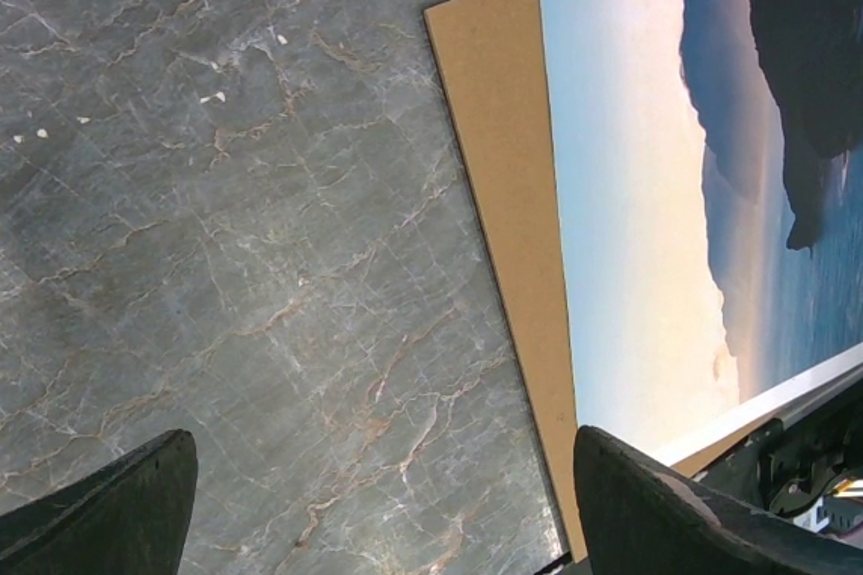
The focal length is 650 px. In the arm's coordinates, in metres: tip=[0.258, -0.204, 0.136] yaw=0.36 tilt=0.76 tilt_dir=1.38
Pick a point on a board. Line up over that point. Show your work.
Board: pixel (510, 193)
Going straight down, the gripper lands at: (241, 338)
Error right in the image ≈ 0.126 m
Error up in the image ≈ 0.055 m
Image right, in the arm's axes = (cos(yaw), sin(yaw)) = (cos(0.36), sin(0.36)) = (0.936, 0.352)
Image up, in the arm's axes = (-sin(yaw), cos(yaw)) = (-0.352, 0.936)
Move = error right · image right + error up · image up = 0.126 · (0.936, 0.352) + 0.055 · (-0.352, 0.936) = (0.099, 0.096) m
Target = tip + move = (0.258, -0.204) + (0.099, 0.096) = (0.357, -0.108) m
Length of the move = √(0.099² + 0.096²) = 0.138 m
Lined up to begin with (within 0.02 m)? 0.138 ≥ 0.02, so no
